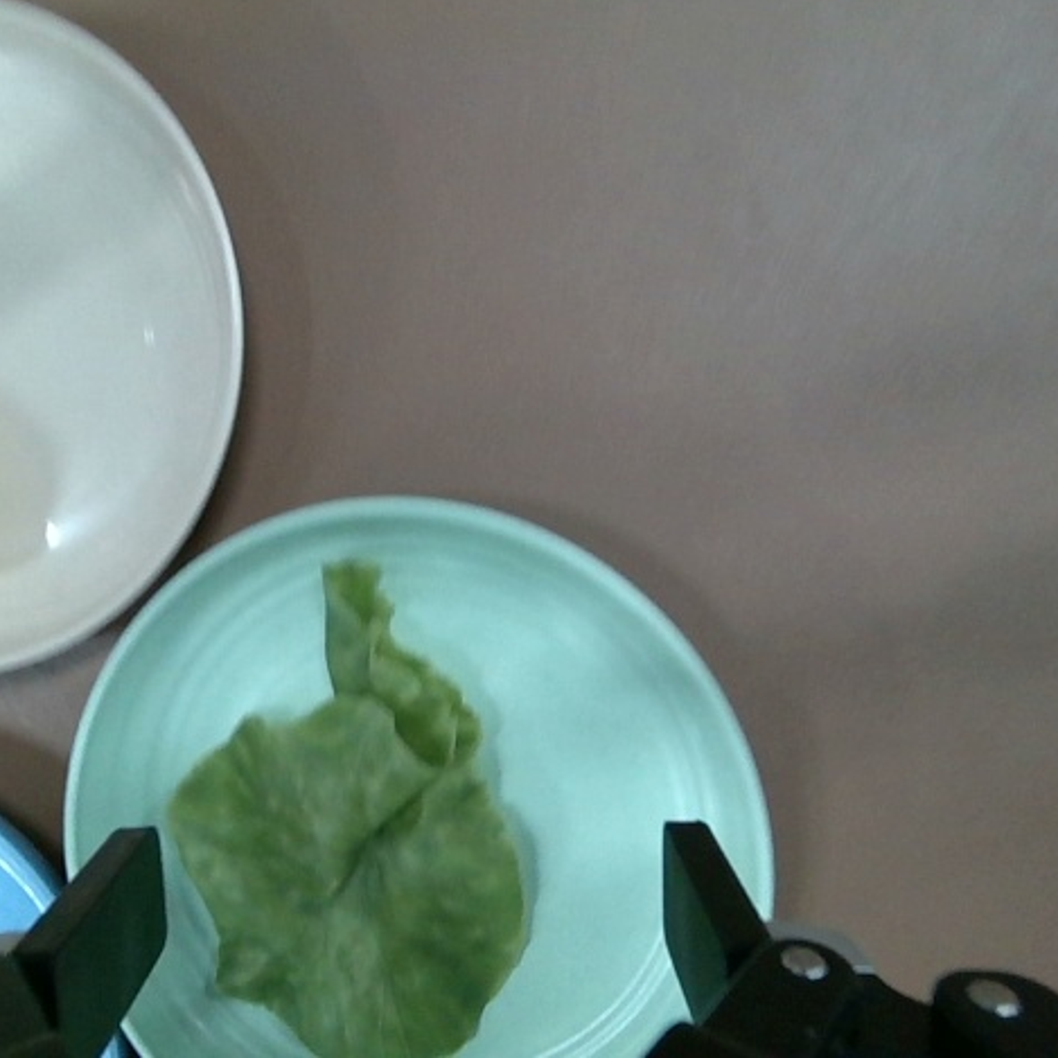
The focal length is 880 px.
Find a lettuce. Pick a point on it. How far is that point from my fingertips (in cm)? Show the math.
Where the fingertips would meet: pixel (415, 838), depth ≈ 16.4 cm
Lettuce: pixel (353, 869), depth ≈ 24.8 cm
Forward = object depth − fingertip depth = 24.8 − 16.4 = 8.4 cm
Right of the fingertips ≈ -2.3 cm
Down from the fingertips ≈ 4.0 cm
Straight-line distance = √(forward² + right² + down²) = √(8.4² + (-2.3)² + 4.0²) = 9.6 cm
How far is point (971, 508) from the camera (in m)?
0.23
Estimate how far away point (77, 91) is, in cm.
25.3
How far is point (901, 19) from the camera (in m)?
0.23
